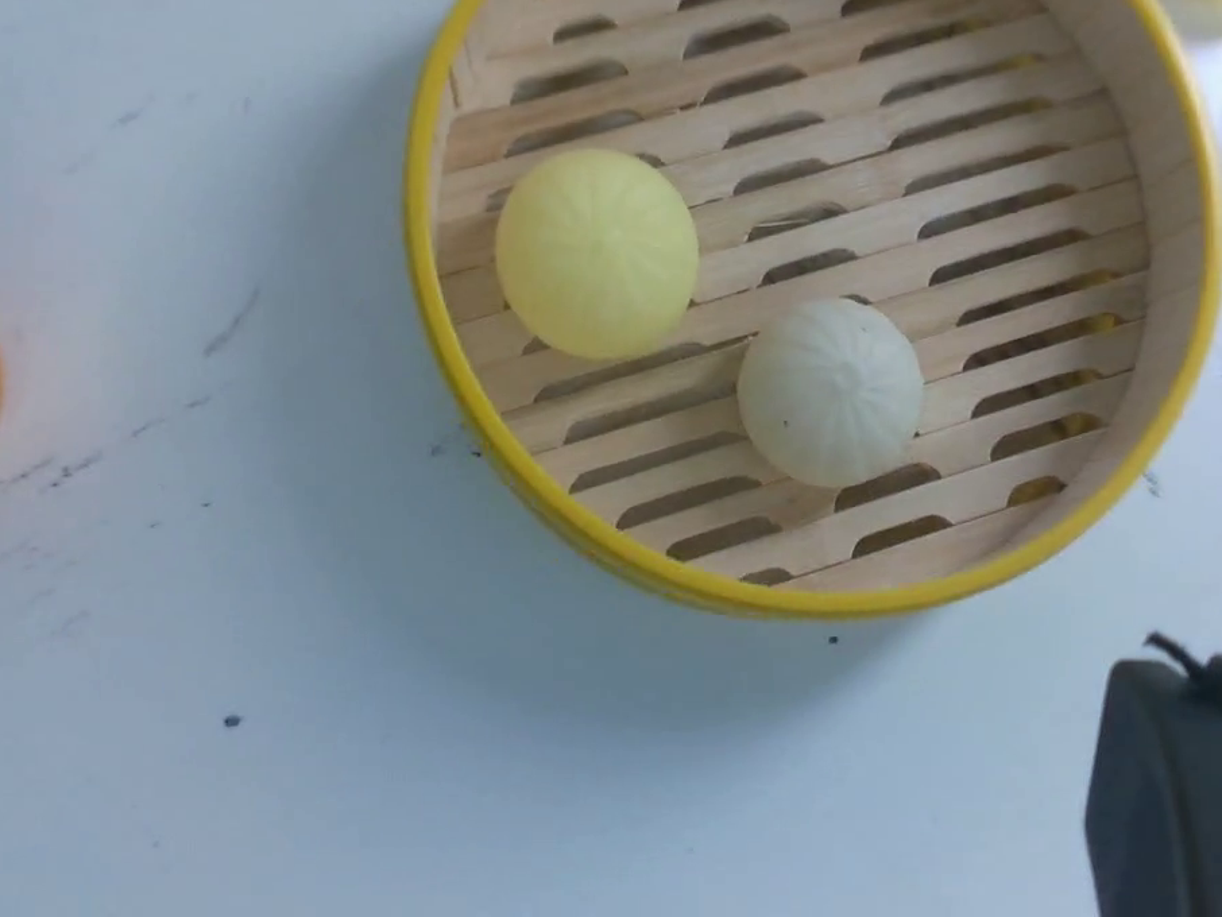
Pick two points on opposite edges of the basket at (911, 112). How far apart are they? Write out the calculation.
True size ≈ 21.8 cm
Opposite edges: (414, 281), (1219, 281)
Size in pixels = 1219 - 414 = 805 px
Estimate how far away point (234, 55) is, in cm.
37.6
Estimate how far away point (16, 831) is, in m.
0.335
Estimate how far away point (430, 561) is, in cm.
36.2
